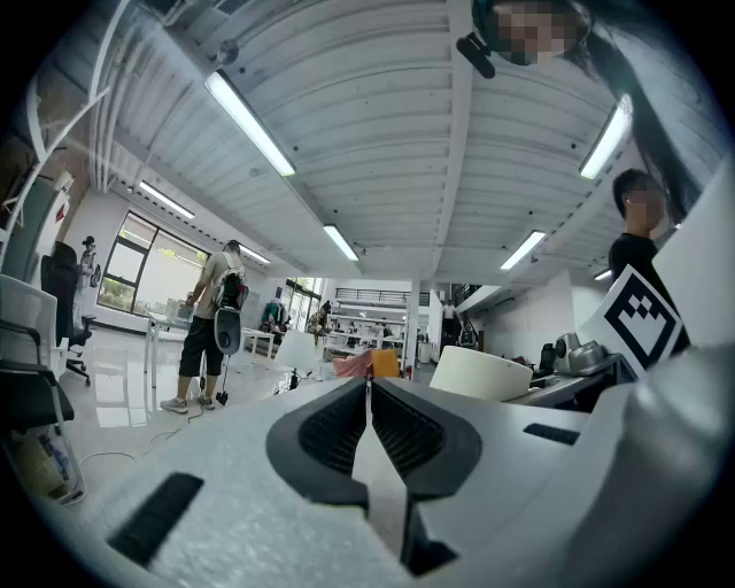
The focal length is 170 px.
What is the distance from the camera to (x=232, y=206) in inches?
98.09

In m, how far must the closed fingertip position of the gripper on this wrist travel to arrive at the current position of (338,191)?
2.592

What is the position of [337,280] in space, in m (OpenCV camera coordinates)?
(-0.908, -0.354, 5.042)

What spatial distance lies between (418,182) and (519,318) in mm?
5122

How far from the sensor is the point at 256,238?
3.422m

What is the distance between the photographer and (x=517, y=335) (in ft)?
13.994

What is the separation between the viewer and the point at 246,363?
10.404 ft

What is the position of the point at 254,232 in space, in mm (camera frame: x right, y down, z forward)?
(-2505, -1333, 3322)

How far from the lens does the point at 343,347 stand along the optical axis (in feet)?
13.249

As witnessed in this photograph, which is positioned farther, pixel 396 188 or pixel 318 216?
pixel 318 216

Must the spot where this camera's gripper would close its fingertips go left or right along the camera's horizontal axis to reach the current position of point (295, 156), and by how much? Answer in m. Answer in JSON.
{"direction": "left", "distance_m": 0.857}

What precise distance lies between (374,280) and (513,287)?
12.725ft

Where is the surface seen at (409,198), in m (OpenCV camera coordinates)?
(0.571, -1.306, 2.181)

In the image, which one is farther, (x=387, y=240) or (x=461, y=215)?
(x=387, y=240)

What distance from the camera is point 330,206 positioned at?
8.276 feet

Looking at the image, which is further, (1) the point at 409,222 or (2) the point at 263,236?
(2) the point at 263,236

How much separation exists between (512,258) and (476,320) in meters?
3.658

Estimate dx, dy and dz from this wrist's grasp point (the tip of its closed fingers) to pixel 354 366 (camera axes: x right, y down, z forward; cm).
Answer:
(-21.7, 109.0, 243.1)

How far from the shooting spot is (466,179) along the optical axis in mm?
1689

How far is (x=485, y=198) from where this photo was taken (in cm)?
188.0

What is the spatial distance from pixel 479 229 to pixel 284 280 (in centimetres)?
519.6

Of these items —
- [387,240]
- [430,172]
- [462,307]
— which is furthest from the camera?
[462,307]

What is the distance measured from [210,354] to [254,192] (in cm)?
237.6

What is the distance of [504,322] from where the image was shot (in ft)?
16.105

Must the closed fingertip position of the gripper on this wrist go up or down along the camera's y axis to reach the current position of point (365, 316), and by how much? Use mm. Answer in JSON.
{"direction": "down", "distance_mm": 537}

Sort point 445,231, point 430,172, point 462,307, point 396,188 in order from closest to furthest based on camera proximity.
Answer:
point 430,172 < point 396,188 < point 445,231 < point 462,307

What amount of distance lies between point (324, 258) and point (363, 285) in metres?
1.319
